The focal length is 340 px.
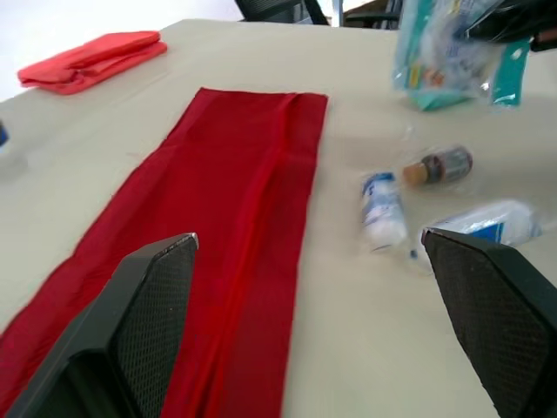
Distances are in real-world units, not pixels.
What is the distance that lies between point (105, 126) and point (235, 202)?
24.1 centimetres

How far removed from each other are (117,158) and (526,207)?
1.228 ft

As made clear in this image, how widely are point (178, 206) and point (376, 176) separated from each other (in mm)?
169

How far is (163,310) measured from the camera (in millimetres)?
74

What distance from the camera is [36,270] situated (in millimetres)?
249

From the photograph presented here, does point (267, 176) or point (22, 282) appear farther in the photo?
point (267, 176)

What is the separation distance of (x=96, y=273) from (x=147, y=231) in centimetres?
4.8

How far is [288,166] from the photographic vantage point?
32.9cm

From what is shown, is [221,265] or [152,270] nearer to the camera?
[152,270]

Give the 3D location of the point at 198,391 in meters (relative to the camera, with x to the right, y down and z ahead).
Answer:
(-0.043, 0.097, 0.183)

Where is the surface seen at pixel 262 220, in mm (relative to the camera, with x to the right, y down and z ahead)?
(-14, 8, 277)

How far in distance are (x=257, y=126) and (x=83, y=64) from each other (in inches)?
14.75

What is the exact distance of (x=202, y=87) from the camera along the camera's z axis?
19.26 inches

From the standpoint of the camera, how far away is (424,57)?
0.325 meters

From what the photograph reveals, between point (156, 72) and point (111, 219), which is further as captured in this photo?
point (156, 72)

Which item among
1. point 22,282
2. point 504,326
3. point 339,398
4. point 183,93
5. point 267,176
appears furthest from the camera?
point 183,93

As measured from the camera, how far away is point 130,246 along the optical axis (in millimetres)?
259

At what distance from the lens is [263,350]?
204mm

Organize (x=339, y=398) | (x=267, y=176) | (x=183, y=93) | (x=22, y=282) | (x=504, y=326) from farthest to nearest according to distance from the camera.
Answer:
(x=183, y=93)
(x=267, y=176)
(x=22, y=282)
(x=339, y=398)
(x=504, y=326)

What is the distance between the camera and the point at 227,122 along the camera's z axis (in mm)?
397

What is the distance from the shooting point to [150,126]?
0.413 meters

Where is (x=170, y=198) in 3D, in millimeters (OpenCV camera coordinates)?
(-95, -11, 296)

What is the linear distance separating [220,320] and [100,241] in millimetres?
123
